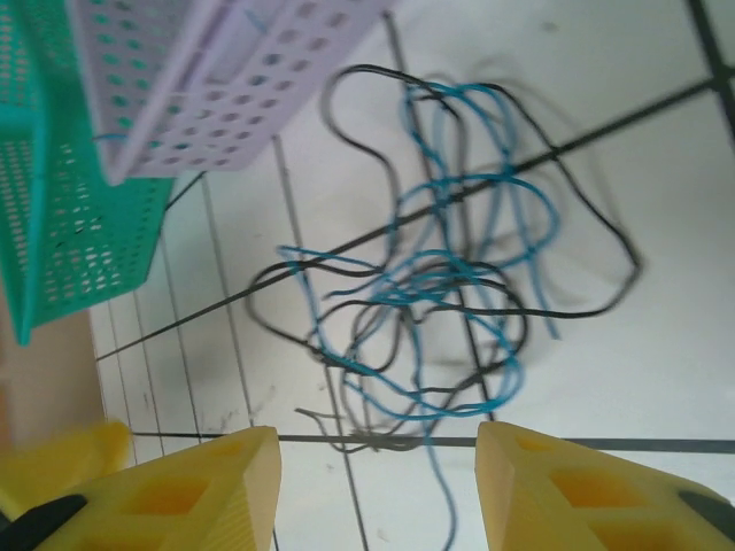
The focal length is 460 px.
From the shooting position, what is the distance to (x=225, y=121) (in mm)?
233

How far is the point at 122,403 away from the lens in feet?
1.810

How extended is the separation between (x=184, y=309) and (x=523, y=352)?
309 millimetres

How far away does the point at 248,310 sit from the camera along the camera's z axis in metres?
0.313

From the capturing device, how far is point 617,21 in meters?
0.138

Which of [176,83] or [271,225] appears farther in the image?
[271,225]

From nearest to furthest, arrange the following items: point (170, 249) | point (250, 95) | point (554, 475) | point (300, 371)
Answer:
point (554, 475) < point (250, 95) < point (300, 371) < point (170, 249)

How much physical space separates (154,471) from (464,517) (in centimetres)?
16.4

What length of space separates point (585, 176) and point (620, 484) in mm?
110

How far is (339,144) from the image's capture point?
0.232 meters

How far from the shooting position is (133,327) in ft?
1.619

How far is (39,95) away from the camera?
0.253 meters

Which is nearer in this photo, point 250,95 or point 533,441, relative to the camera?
point 533,441

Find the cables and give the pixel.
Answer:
(425,299)

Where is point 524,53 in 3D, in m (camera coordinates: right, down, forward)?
(0.056, -0.081, 0.160)

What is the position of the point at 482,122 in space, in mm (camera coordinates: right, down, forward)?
(45, -61, 174)

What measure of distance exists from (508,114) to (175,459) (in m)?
0.154

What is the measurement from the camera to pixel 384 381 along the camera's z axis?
223 mm
